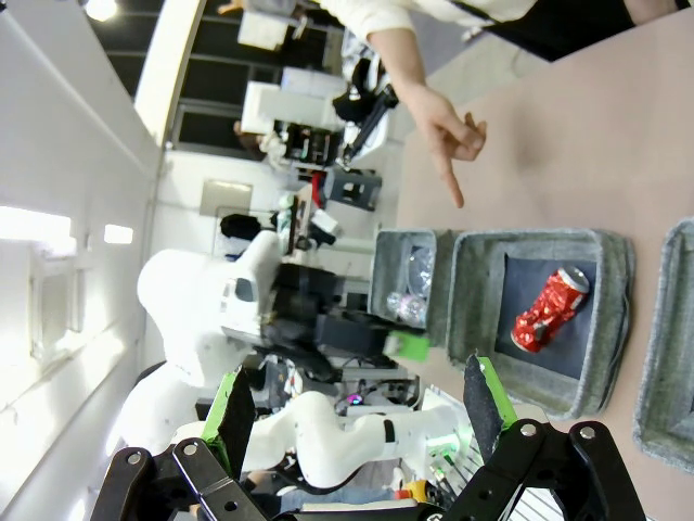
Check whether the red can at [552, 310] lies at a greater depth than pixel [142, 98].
nope

